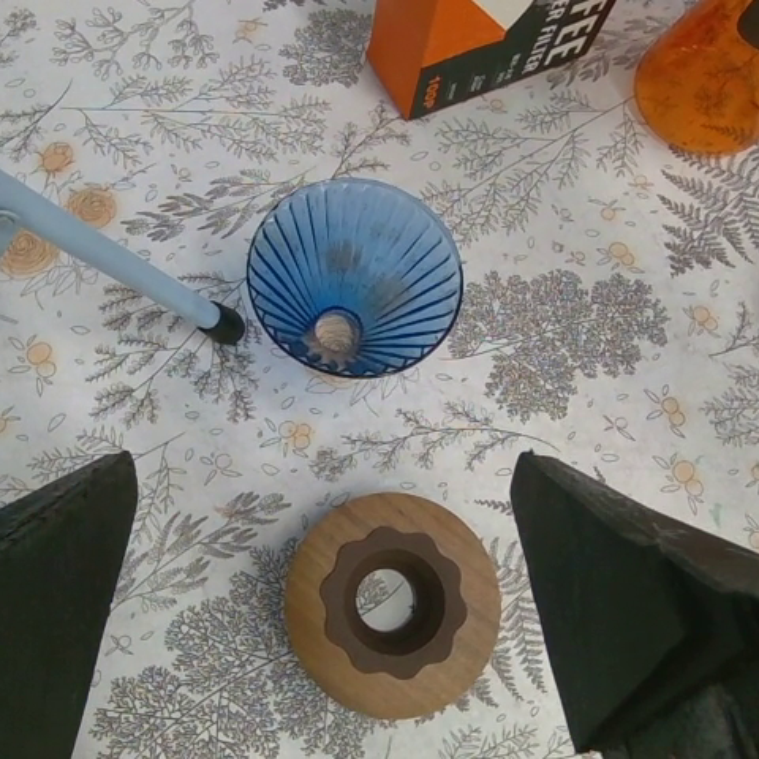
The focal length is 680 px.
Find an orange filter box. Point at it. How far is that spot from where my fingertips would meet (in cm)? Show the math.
Where the fingertips would meet: at (322, 472), depth ≈ 14.9 cm
Orange filter box: at (453, 48), depth ≈ 36.7 cm
Forward = object depth - fingertip depth = 36.7 - 14.9 = 21.8 cm
Right of the fingertips ≈ 6.8 cm
Down from the fingertips ≈ -20.3 cm
Straight-line distance = √(forward² + right² + down²) = √(21.8² + 6.8² + (-20.3)²) = 30.6 cm
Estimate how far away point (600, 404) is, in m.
0.373
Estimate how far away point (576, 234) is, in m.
0.401
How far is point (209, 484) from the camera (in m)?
0.346
